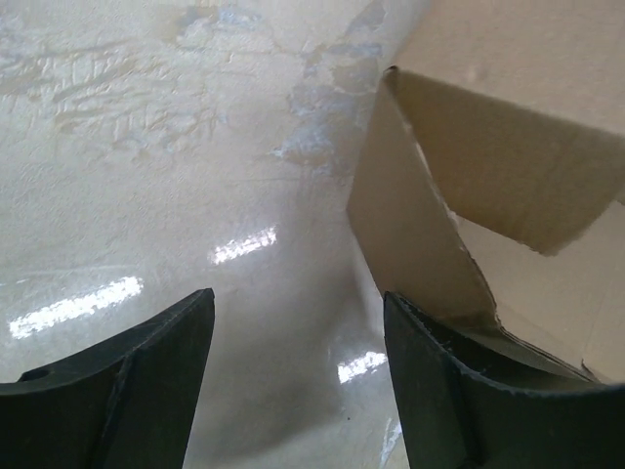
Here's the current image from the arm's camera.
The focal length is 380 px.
### The box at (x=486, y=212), relative to the gripper: left side or right side?
Going by the photo, right.

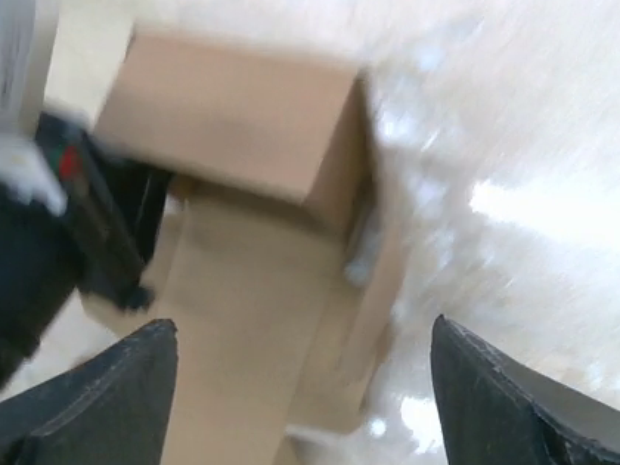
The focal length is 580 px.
### The box at (x=260, y=133), relative to the gripper: left side or right side?
Going by the photo, left.

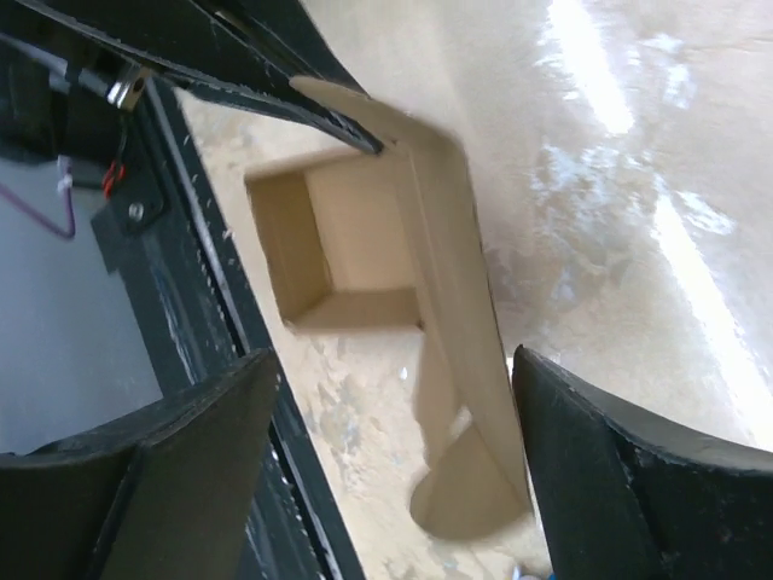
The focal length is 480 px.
### The box at (x=371, y=238), relative to the gripper: left side or right side?
Going by the photo, left.

